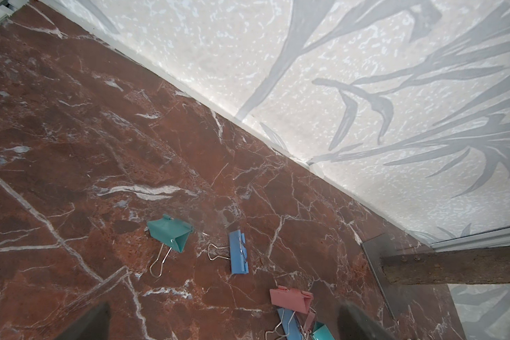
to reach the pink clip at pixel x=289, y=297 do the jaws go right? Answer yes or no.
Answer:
yes
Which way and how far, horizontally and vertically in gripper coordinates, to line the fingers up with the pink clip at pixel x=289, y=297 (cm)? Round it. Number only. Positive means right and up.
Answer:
9, -17
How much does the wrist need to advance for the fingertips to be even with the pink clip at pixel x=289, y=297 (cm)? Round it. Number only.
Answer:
15
